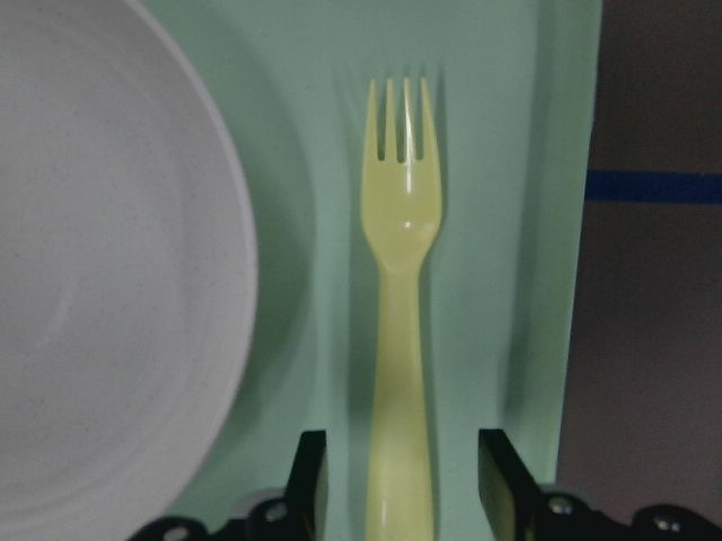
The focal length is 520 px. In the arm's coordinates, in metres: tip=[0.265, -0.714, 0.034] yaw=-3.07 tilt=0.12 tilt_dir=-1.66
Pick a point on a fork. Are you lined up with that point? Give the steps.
Fork: pixel (399, 191)
Going straight down, the gripper lands at: (397, 441)
Error right in the image ≈ 0.002 m
Error up in the image ≈ 0.085 m
Image right, in the arm's axes = (cos(yaw), sin(yaw)) = (cos(-3.07), sin(-3.07)) = (-0.997, -0.072)
Image up, in the arm's axes = (-sin(yaw), cos(yaw)) = (0.072, -0.997)
Move = error right * image right + error up * image up = 0.002 * (-0.997, -0.072) + 0.085 * (0.072, -0.997) = (0.004, -0.085) m
Target = tip + move = (0.265, -0.714) + (0.004, -0.085) = (0.269, -0.799) m
Distance to move = sqrt(0.004^2 + (-0.085)^2) = 0.085 m
Lined up (within 0.02 m)? 0.085 >= 0.02, so no
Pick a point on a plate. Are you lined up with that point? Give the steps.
Plate: pixel (129, 267)
Going straight down, the gripper lands at: (397, 441)
Error right in the image ≈ -0.092 m
Error up in the image ≈ 0.062 m
Image right, in the arm's axes = (cos(yaw), sin(yaw)) = (cos(-3.07), sin(-3.07)) = (-0.997, -0.072)
Image up, in the arm's axes = (-sin(yaw), cos(yaw)) = (0.072, -0.997)
Move = error right * image right + error up * image up = -0.092 * (-0.997, -0.072) + 0.062 * (0.072, -0.997) = (0.096, -0.055) m
Target = tip + move = (0.265, -0.714) + (0.096, -0.055) = (0.361, -0.769) m
Distance to move = sqrt(0.096^2 + (-0.055)^2) = 0.111 m
Lined up (within 0.02 m)? 0.111 >= 0.02, so no
